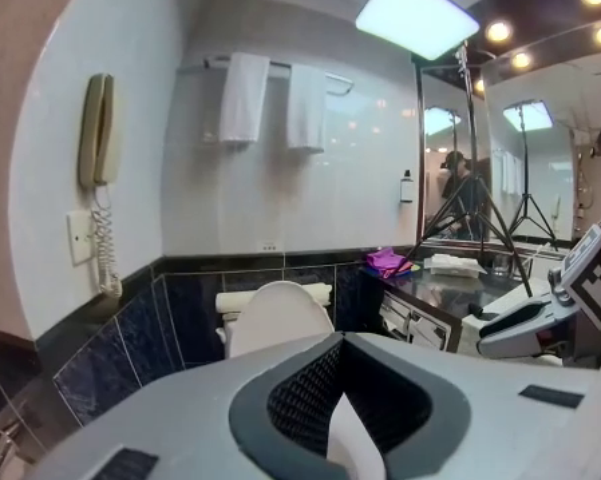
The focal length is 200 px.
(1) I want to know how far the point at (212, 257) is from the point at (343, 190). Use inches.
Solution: 23.1
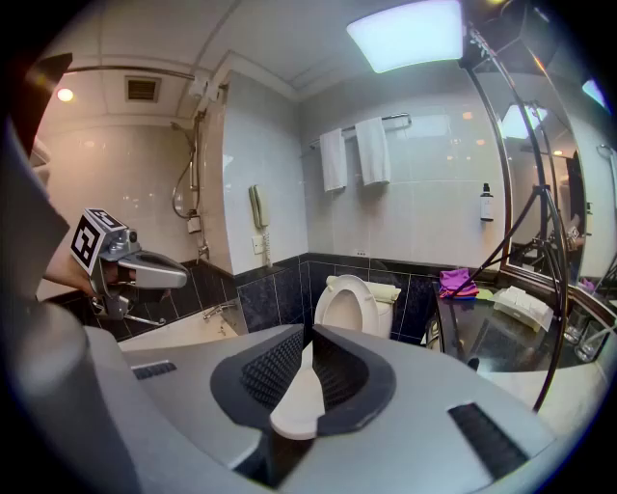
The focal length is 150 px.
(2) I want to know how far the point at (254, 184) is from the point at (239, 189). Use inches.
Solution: 3.8
